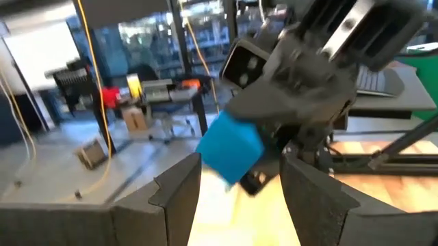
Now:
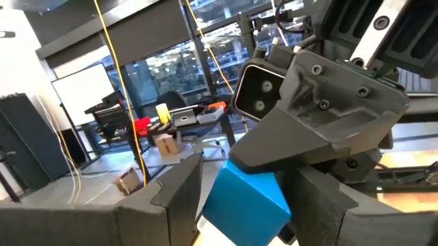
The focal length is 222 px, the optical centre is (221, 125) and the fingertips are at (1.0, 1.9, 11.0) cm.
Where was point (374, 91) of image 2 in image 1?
[335, 76]
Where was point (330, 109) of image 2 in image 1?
[301, 86]
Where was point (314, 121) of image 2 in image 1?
[288, 93]
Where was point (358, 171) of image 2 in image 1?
[313, 139]
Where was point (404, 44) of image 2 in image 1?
[362, 44]
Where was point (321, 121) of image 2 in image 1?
[294, 93]
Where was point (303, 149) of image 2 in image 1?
[277, 112]
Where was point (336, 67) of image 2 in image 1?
[310, 54]
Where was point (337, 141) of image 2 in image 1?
[302, 110]
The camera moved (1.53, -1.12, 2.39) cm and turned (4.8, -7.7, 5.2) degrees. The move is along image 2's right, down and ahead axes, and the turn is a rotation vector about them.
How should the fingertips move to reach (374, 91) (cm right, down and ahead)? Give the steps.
In image 1: (335, 76)
Lens distortion: small, but the point shifts too little to triangulate reliably
Estimated depth: about 11.7 cm
Right of the camera = (x - centre x) * depth / focal length = (374 - 221) * 11.7 / 222 = 8.1 cm
Down from the camera = (y - centre y) * depth / focal length = (91 - 125) * 11.7 / 222 = -1.8 cm
Offset = (right, down, depth) - fingertips = (8.1, -1.8, 11.7) - (1.0, 1.9, 11.0) = (7.1, -3.7, 0.7) cm
Would the fingertips close on that exact spot? no
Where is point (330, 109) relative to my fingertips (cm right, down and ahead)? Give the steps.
In image 1: (301, 86)
Lens distortion: small, but the point shifts too little to triangulate reliably
Estimated depth: about 12.7 cm
Right of the camera = (x - centre x) * depth / focal length = (330 - 221) * 12.7 / 222 = 6.2 cm
Down from the camera = (y - centre y) * depth / focal length = (109 - 125) * 12.7 / 222 = -0.9 cm
Offset = (right, down, depth) - fingertips = (6.2, -0.9, 12.7) - (1.0, 1.9, 11.0) = (5.2, -2.8, 1.7) cm
Would the fingertips close on that exact spot? no
